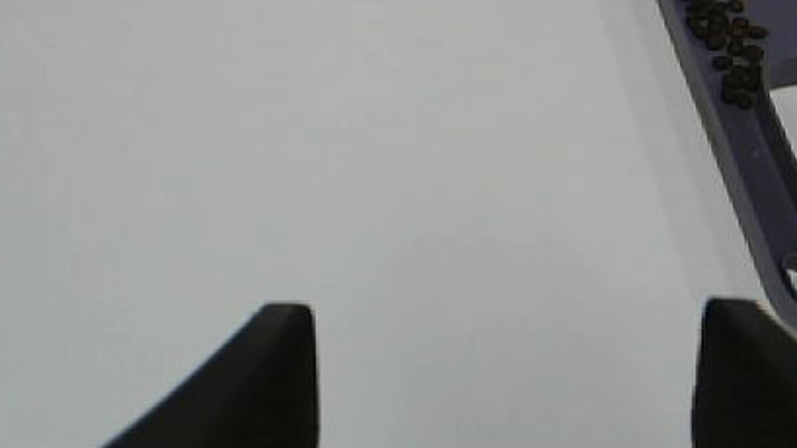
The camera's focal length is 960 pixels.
In which lateral direction, left or right, does the dustpan at x=780, y=14 sit relative to the gripper?
Answer: Right
Compute the distance along the gripper's forward axis from the finger tips to the dustpan at x=780, y=14.
Answer: 0.399 m
